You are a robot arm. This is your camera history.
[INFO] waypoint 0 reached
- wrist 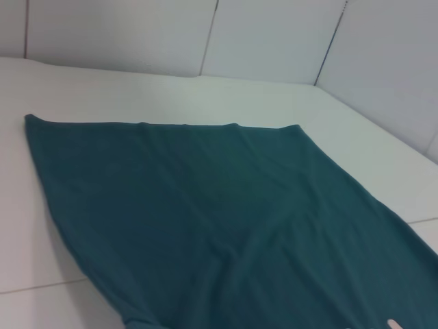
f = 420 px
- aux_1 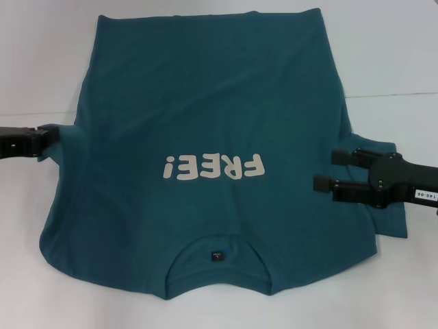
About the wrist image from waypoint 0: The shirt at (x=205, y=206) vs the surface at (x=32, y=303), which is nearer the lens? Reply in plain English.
Of the shirt at (x=205, y=206) and the surface at (x=32, y=303), the camera is closer to the surface at (x=32, y=303).

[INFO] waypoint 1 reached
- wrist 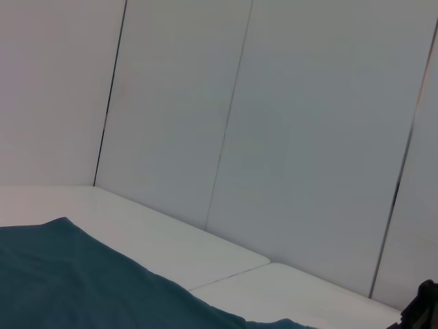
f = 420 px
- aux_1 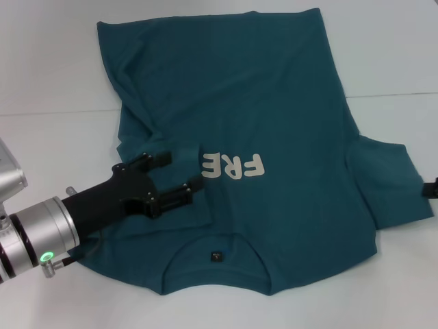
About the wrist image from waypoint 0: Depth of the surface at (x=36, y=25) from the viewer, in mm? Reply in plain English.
By my estimate, the surface at (x=36, y=25) is 822 mm from the camera.

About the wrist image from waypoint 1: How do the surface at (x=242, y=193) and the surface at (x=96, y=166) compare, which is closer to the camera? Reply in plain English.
Between the surface at (x=96, y=166) and the surface at (x=242, y=193), the nearer to the camera turns out to be the surface at (x=242, y=193).

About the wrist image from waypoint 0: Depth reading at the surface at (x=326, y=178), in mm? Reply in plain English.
By my estimate, the surface at (x=326, y=178) is 722 mm from the camera.

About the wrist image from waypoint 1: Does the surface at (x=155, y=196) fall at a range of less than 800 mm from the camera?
no

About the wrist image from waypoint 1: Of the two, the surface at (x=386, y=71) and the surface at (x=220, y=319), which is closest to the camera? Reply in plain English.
In the comparison between the surface at (x=386, y=71) and the surface at (x=220, y=319), the closer to the camera is the surface at (x=220, y=319).

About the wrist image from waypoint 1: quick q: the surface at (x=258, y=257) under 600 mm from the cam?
no

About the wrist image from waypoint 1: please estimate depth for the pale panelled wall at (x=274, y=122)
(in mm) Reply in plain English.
The estimated depth of the pale panelled wall at (x=274, y=122) from the camera is 888 mm.

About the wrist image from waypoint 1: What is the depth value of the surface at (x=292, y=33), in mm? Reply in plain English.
The distance between the camera and the surface at (x=292, y=33) comes out to 872 mm.

